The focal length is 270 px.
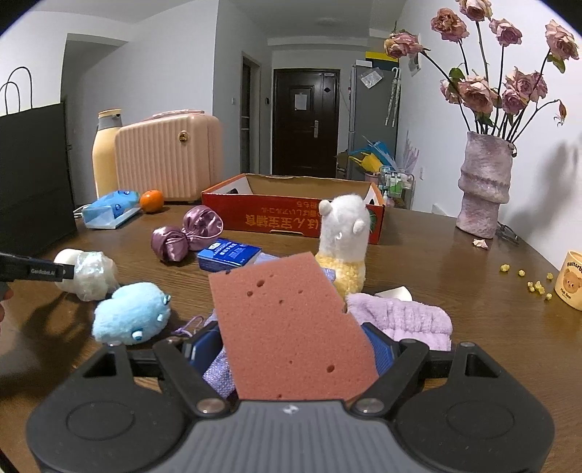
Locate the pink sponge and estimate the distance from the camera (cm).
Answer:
[291,328], 12.5 cm

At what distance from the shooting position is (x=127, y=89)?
8.044ft

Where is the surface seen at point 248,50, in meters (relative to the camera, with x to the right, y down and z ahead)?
(-0.623, -3.034, 2.943)

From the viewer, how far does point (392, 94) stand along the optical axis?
2.46 meters

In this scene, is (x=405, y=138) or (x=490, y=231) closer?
(x=490, y=231)

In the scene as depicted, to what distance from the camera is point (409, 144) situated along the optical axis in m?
2.12

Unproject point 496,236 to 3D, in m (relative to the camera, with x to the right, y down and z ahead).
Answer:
(0.516, -0.066, 0.538)

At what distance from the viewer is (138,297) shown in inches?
9.27

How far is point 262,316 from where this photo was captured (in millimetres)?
129

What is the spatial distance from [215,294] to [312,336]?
5.5cm

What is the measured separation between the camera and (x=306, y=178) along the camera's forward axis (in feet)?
2.12

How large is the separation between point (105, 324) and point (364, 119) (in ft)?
10.33

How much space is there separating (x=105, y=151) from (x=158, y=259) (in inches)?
21.79

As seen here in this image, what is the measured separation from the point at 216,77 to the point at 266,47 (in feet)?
6.87

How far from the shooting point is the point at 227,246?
0.37 m

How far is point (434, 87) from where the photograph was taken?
1331 mm

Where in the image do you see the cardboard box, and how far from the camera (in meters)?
(291, 218), 0.464 meters

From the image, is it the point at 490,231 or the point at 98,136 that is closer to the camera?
the point at 490,231

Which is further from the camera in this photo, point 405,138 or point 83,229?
point 405,138
